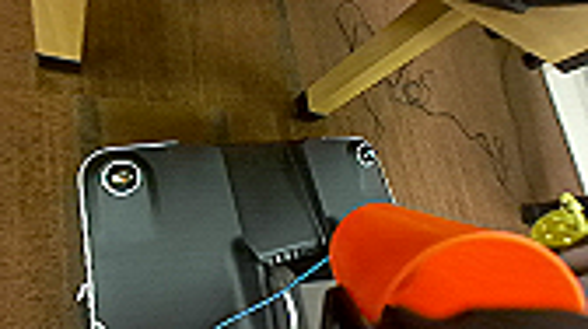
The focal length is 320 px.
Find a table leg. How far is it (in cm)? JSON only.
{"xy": [428, 22], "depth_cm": 72.0}
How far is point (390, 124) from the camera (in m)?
1.396
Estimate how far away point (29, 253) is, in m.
0.624
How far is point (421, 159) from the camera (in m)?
1.464
